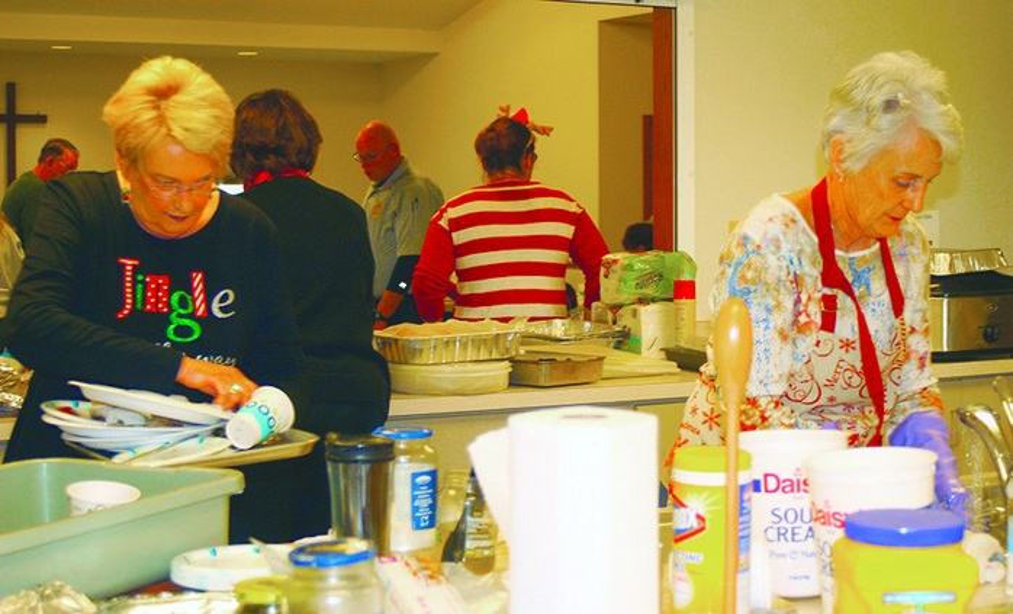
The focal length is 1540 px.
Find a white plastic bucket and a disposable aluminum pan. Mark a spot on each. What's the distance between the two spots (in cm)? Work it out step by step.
White plastic bucket: pixel (785, 507), depth ~ 163.0 cm
Disposable aluminum pan: pixel (449, 347), depth ~ 315.2 cm
Gap across the image ~ 43.3 cm
Depth gap = 315.2 - 163.0 = 152.2 cm
Distance = sqrt(gap across the image**2 + depth gap**2) = sqrt(43.3**2 + 152.2**2) = 158.2 cm
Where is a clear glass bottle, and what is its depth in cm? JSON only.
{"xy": [412, 489], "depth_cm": 178.6}
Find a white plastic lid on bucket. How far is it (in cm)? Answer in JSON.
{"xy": [874, 476], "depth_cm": 154.9}
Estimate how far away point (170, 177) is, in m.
2.254
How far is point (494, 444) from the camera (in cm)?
147.1
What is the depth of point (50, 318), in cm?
221.3
